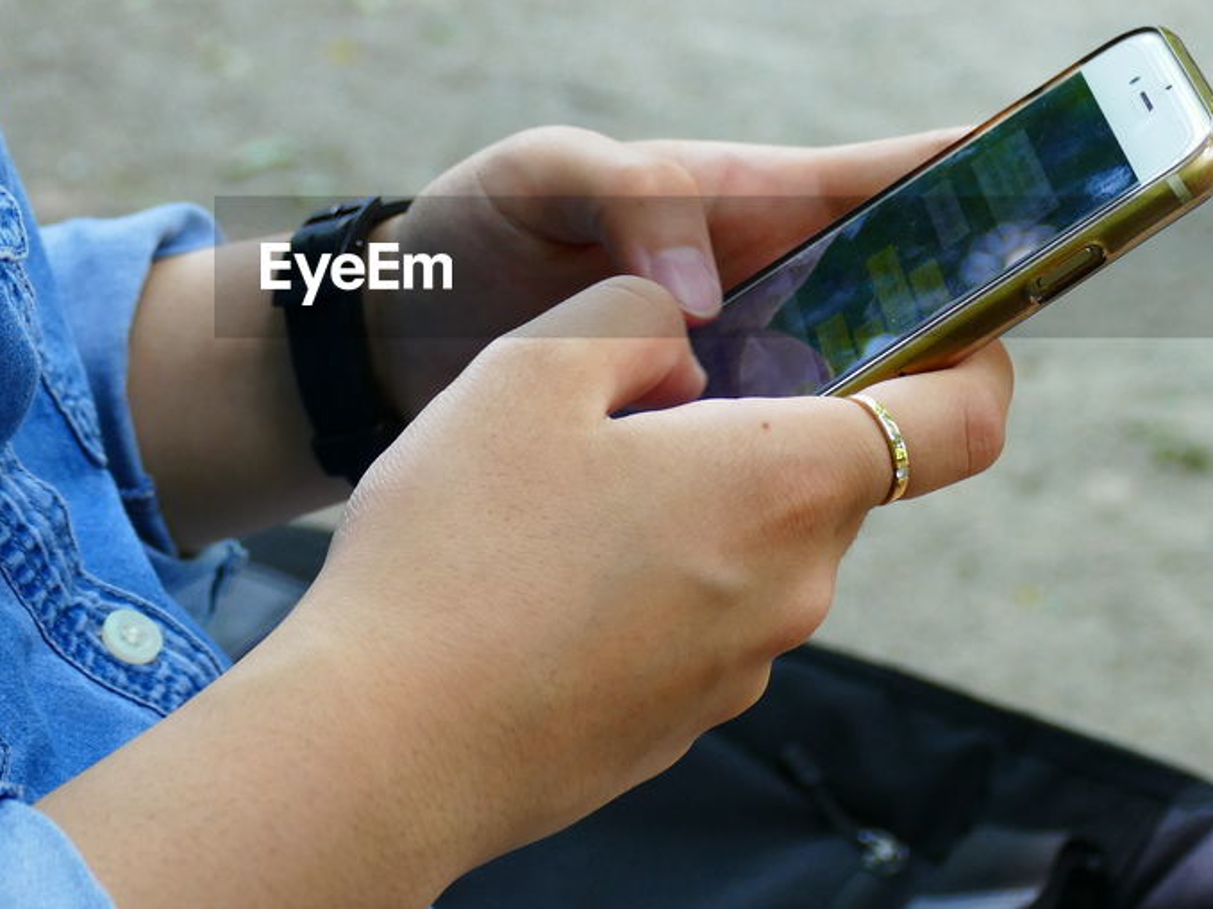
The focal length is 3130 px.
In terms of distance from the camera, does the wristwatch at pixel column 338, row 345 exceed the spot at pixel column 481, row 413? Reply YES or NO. YES
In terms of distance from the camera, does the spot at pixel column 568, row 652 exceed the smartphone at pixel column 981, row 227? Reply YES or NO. NO
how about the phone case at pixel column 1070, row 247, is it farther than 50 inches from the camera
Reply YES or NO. NO
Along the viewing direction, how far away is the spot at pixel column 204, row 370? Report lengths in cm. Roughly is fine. 63 centimetres
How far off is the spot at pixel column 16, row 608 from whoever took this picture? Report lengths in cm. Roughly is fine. 52 centimetres
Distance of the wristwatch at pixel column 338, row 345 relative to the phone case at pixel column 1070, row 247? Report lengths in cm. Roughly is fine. 15 centimetres
